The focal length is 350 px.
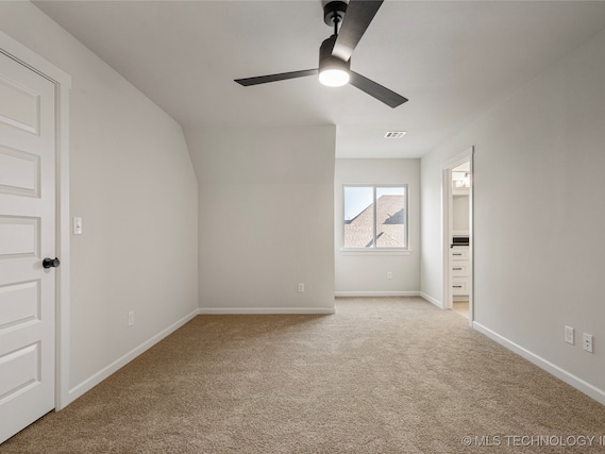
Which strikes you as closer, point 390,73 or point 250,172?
point 390,73

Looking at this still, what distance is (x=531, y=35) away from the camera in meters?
2.17

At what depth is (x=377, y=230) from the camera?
19.7 feet

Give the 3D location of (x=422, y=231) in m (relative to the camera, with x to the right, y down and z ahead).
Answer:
(2.02, 0.07, 5.75)

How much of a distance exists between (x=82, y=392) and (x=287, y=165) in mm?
3118

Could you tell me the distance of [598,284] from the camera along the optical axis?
2.17 meters

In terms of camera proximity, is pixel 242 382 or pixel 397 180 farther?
pixel 397 180

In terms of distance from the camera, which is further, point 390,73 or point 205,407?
point 390,73

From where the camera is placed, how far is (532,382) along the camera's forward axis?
7.99 ft

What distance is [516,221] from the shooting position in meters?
3.03

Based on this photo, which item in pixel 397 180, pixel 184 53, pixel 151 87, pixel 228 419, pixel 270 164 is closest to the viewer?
pixel 228 419

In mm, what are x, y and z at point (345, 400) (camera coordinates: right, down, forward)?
(277, 1117, 2229)

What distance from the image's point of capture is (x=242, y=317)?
178 inches

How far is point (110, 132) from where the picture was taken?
2714 mm

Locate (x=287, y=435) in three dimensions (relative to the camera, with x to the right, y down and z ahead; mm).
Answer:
(-77, 1113, 1859)

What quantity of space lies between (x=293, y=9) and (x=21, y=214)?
6.11ft

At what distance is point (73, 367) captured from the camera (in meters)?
2.31

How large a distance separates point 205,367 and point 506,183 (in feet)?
10.2

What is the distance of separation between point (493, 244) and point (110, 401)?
3.47 metres

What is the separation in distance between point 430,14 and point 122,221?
2648 millimetres

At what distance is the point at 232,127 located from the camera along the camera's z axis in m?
4.19

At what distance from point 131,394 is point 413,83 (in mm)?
3170

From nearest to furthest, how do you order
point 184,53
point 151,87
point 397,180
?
point 184,53, point 151,87, point 397,180
